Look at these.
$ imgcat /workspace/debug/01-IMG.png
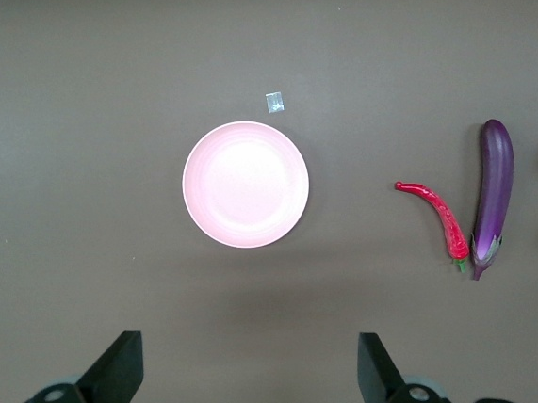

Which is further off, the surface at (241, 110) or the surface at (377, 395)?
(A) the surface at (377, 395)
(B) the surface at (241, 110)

(B) the surface at (241, 110)

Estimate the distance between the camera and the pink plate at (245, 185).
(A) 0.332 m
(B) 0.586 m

(B) 0.586 m

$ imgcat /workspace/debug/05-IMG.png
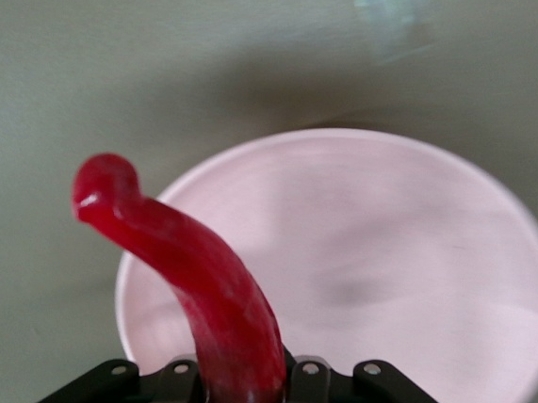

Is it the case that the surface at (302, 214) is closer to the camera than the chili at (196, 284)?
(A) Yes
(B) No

(B) No

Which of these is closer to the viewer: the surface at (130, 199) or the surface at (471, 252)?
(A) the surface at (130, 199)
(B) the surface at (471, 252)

(A) the surface at (130, 199)

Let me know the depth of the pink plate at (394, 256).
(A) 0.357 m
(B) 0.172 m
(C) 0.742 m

(B) 0.172 m

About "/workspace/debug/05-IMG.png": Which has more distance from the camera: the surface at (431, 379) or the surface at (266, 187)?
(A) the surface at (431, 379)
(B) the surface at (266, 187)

(A) the surface at (431, 379)

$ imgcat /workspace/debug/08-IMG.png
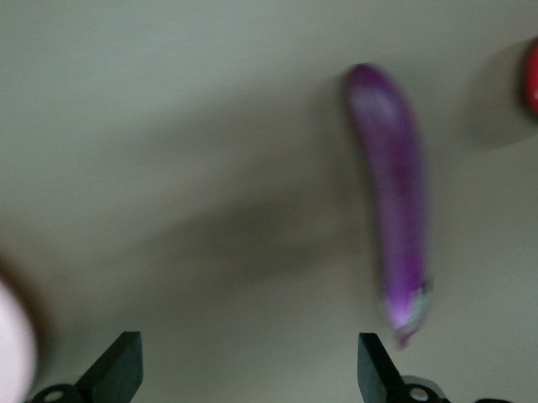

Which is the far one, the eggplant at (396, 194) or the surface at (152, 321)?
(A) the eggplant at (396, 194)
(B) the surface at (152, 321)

(B) the surface at (152, 321)

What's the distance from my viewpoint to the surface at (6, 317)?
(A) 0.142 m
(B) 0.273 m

(B) 0.273 m

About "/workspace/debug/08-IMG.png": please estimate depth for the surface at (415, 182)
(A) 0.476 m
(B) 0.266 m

(B) 0.266 m

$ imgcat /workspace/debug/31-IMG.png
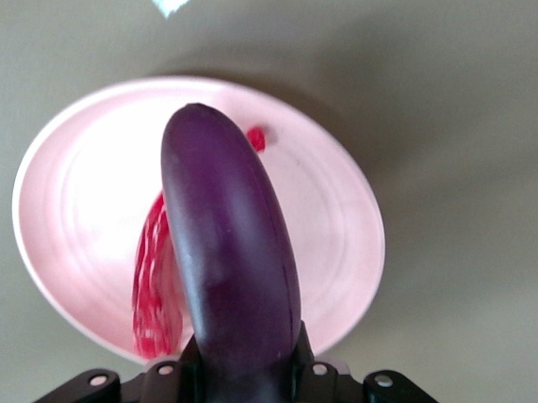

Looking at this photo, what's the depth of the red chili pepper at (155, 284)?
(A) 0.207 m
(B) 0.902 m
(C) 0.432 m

(A) 0.207 m

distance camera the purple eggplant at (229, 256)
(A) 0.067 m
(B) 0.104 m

(B) 0.104 m

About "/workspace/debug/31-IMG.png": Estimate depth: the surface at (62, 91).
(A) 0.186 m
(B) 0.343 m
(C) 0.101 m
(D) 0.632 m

(A) 0.186 m

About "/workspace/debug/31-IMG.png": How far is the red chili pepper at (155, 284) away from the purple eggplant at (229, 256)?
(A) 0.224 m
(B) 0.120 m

(B) 0.120 m

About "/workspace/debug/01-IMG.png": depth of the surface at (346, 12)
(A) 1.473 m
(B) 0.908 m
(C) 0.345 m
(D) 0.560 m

(D) 0.560 m

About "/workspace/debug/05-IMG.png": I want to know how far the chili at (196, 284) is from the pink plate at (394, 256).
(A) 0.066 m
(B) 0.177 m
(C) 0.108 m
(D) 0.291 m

(C) 0.108 m

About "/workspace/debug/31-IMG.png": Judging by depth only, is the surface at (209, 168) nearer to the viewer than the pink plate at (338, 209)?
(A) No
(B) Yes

(B) Yes

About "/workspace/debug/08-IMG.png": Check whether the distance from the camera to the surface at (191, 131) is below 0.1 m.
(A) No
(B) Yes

(A) No

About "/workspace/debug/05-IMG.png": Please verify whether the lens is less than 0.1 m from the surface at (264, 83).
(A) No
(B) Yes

(A) No

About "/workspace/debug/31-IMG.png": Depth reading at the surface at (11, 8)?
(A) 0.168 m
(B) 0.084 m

(A) 0.168 m

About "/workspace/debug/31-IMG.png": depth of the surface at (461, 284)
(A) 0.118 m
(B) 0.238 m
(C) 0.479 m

(B) 0.238 m

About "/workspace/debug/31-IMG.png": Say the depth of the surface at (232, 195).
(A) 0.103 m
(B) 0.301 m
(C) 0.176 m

(A) 0.103 m

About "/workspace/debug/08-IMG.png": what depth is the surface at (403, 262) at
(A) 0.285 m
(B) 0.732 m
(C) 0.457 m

(A) 0.285 m

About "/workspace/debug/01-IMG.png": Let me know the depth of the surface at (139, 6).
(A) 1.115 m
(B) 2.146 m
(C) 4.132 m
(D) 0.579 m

(D) 0.579 m

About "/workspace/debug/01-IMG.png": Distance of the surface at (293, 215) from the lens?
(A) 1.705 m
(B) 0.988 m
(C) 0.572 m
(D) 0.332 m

(C) 0.572 m

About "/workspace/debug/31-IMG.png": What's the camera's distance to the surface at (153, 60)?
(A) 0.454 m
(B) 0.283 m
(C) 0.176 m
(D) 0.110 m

(C) 0.176 m

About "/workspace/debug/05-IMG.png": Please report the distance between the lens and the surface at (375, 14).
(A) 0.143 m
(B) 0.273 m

(A) 0.143 m

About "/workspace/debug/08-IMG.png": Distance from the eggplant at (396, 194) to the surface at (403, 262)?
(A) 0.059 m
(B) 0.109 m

(A) 0.059 m

